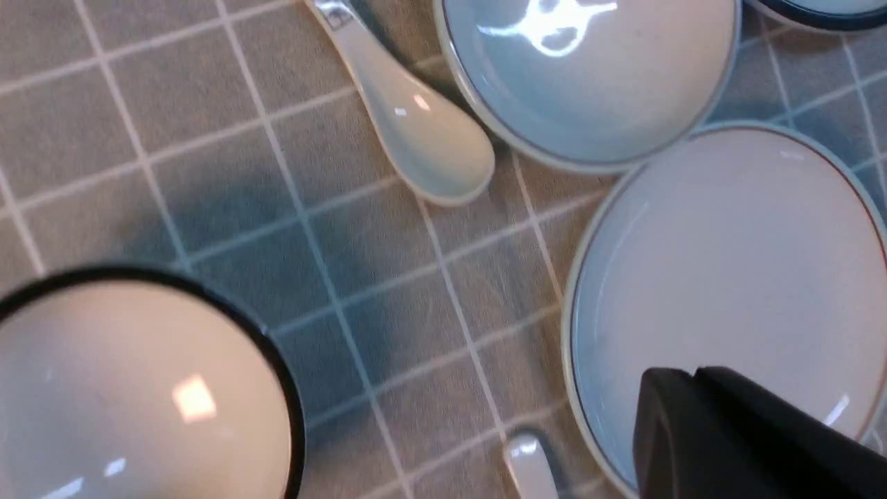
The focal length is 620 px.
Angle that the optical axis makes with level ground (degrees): 75 degrees
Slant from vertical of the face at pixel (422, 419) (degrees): 90 degrees
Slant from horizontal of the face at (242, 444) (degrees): 48 degrees
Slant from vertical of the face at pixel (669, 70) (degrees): 86 degrees
